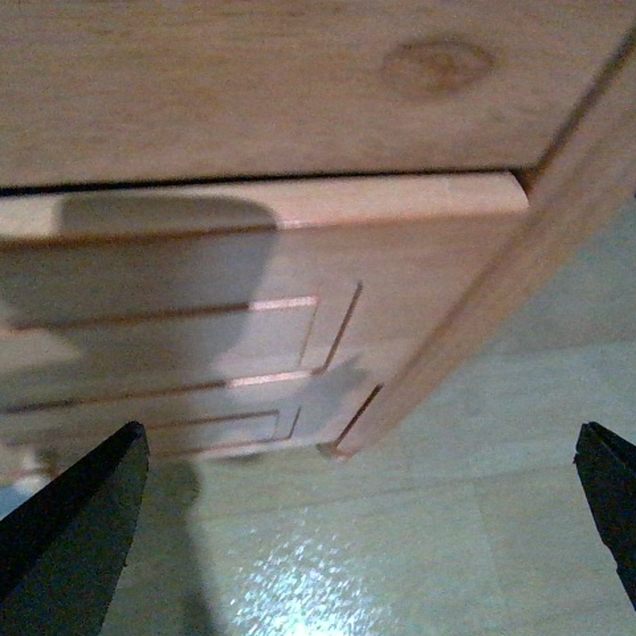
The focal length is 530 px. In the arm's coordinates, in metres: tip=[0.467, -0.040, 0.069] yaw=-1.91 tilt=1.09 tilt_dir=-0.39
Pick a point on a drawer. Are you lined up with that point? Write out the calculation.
Drawer: at (37, 93)
Going straight down, the gripper lands at: (278, 604)
Gap right in the picture ~ -0.060 m
Gap up in the picture ~ 0.048 m
Picture right, in the arm's axes = (cos(yaw), sin(yaw)) = (cos(-1.91), sin(-1.91)) = (-0.333, -0.943)
Picture up, in the arm's axes = (-sin(yaw), cos(yaw)) = (0.943, -0.333)
Move = gap right * picture right + gap up * picture up = -0.060 * (-0.333, -0.943) + 0.048 * (0.943, -0.333) = (0.065, 0.041) m
New position = tip + move = (0.467, -0.040) + (0.065, 0.041) = (0.532, 0.001) m
Distance to move = sqrt(0.065**2 + 0.041**2) = 0.077 m
Lined up (within 0.02 m)? 0.077 >= 0.02, so no
